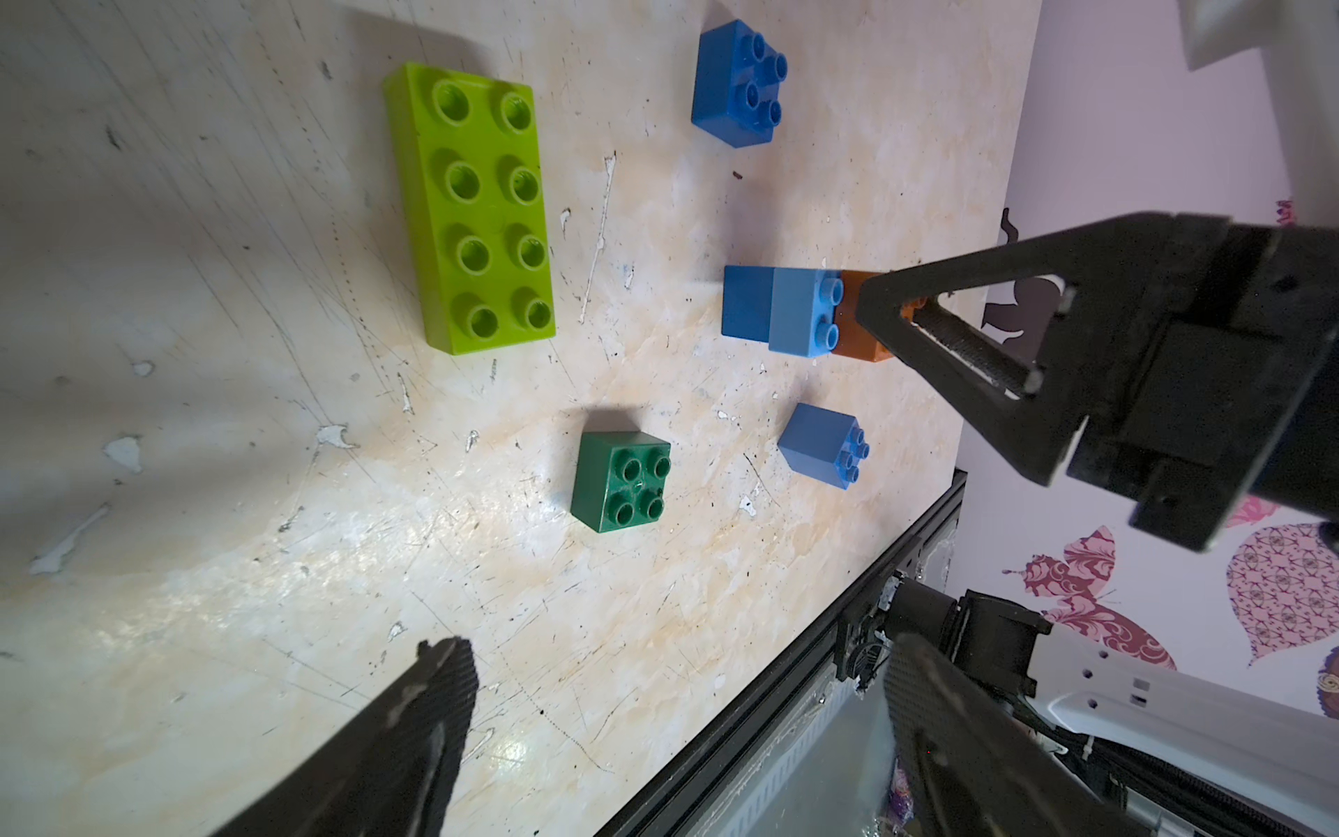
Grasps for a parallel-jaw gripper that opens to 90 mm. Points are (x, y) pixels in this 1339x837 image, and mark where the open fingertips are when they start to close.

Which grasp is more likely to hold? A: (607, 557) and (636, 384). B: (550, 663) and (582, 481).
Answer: A

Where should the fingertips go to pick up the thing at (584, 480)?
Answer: [[603, 567], [630, 375]]

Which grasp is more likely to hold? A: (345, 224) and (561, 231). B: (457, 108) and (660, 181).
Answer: A

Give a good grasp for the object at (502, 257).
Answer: [[361, 224], [552, 225]]

